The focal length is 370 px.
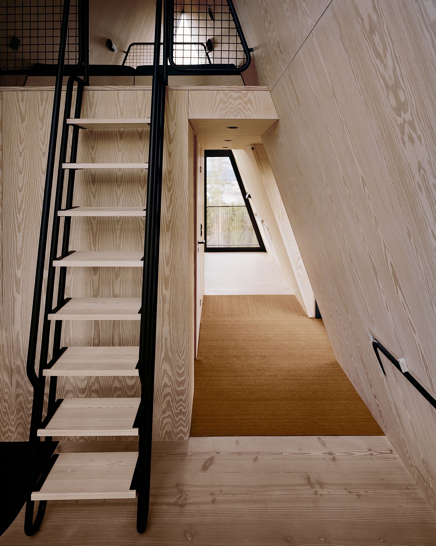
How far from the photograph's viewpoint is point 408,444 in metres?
2.07

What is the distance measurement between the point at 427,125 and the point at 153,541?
6.63ft

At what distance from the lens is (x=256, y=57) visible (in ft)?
8.84

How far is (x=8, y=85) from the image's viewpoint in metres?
3.61

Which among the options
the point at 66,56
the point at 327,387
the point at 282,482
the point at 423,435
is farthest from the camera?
the point at 66,56

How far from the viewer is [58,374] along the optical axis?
6.16 ft

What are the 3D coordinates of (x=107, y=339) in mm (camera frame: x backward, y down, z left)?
(-2492, 447, 741)

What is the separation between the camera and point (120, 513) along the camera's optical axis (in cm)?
194

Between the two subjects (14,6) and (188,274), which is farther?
(14,6)

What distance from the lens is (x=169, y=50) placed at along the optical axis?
249cm

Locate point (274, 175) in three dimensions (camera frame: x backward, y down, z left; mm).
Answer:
(-3162, -829, -483)

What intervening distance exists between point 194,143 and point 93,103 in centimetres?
96

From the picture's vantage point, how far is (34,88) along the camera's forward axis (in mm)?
2273

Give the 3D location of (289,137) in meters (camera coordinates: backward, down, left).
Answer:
(-2.26, -0.82, -0.43)

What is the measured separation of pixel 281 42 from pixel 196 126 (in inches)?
33.4

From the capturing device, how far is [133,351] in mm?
2184

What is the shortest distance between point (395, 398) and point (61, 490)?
1.75 metres

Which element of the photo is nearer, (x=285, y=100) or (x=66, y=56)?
(x=285, y=100)

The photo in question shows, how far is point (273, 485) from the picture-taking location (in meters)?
2.11

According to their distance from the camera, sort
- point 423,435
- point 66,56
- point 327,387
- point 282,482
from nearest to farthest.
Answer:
point 423,435 → point 282,482 → point 327,387 → point 66,56

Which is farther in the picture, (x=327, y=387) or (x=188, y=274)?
(x=327, y=387)

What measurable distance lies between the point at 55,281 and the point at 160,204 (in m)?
0.92

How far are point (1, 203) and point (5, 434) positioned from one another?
5.06 ft
